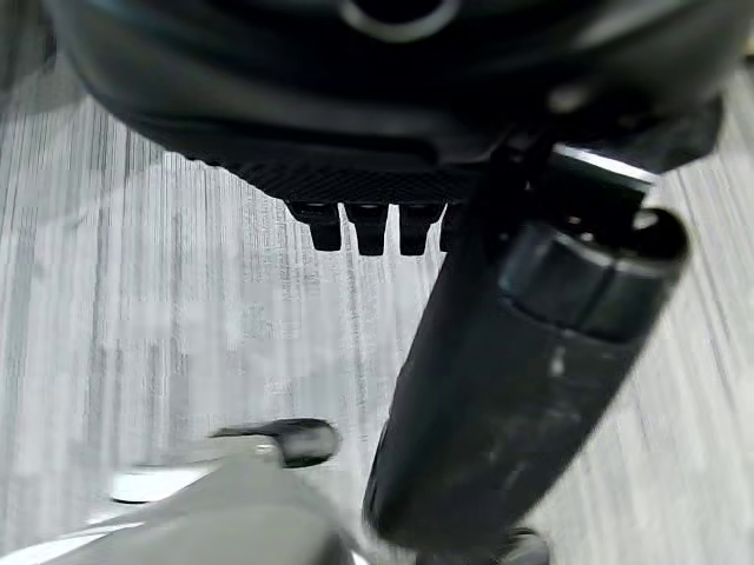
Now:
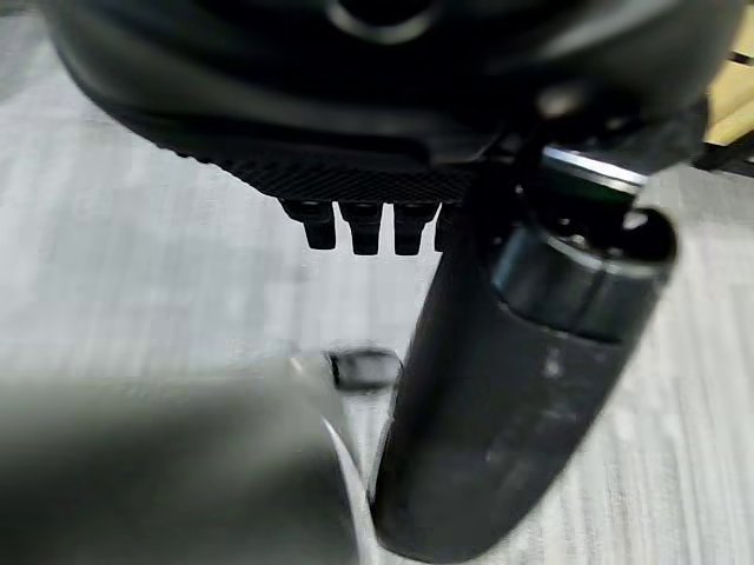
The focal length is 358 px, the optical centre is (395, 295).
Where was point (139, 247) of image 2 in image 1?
[289, 282]
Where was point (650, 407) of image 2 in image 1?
out of view
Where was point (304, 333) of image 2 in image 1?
hidden
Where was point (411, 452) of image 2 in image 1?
on the gripper
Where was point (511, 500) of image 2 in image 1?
on the gripper
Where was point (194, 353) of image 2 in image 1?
[364, 375]
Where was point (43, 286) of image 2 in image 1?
[210, 332]
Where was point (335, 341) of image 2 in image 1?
hidden
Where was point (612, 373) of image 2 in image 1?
on the gripper
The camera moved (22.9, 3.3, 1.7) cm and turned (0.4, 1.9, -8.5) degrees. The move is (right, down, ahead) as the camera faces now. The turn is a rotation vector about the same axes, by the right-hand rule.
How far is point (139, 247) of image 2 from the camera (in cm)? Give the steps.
In image 1: (289, 282)
Lens distortion: small
Without the rotation = (289, 282) rotated by (-0.4, -1.9, 8.5) degrees = (279, 268)
Shift in x = 279 - 139 = 140 px
Pixels from centre = 279 - 395 = -116 px
Depth = (focal length * move right - pixels from centre * move ahead) / shift = (358 * 22.9 - (-116) * 1.7) / 140 = (8198.2 - (-197.2)) / 140 = 8395.4 / 140 = 60.0 cm
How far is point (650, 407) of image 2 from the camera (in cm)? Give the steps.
In image 1: out of view, so can't triangulate
Depth ~ 69.8 cm
